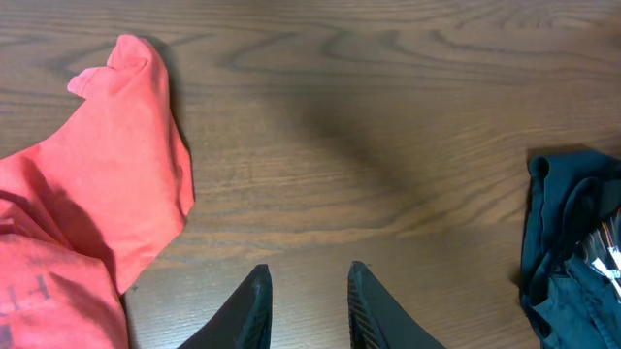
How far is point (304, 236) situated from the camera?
1.216ft

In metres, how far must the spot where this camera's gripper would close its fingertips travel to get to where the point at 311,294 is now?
0.28

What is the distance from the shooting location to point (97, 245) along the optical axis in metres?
0.34

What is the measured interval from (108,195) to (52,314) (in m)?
0.12

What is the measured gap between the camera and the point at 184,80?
1.291ft

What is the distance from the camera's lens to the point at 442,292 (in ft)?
1.24

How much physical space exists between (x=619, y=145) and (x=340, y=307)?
0.48m

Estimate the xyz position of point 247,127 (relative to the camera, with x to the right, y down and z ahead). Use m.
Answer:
(-0.074, -0.057, 0.391)

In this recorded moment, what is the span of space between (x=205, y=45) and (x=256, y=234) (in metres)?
0.25

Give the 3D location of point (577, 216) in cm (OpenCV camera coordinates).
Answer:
(33.5, 5.4, 38.6)

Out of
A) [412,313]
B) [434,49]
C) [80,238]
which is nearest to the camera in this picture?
[80,238]

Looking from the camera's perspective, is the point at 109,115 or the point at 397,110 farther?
the point at 397,110

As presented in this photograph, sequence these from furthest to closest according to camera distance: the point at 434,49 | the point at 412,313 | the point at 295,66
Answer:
the point at 434,49 > the point at 295,66 > the point at 412,313

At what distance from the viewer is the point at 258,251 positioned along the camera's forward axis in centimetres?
36.0

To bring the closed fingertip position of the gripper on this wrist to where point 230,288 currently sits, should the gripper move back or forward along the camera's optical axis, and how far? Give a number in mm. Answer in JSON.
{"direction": "forward", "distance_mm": 252}

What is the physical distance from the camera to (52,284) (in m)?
0.29

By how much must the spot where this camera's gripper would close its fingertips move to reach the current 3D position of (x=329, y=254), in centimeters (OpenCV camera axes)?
(2.6, 6.1, 27.5)

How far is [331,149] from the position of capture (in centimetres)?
40.0

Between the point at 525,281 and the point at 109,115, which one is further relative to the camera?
the point at 525,281

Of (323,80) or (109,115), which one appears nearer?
(109,115)

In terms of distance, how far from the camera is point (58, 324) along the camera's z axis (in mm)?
286

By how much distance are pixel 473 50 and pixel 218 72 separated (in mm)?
371

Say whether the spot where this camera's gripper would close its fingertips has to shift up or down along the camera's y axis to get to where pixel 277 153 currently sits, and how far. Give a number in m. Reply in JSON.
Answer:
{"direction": "up", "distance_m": 0.059}

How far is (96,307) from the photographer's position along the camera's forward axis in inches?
11.94

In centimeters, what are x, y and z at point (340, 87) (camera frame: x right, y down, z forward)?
(4.3, -11.4, 42.1)

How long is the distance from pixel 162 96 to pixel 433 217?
1.181 ft

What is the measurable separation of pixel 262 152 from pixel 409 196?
0.636 ft
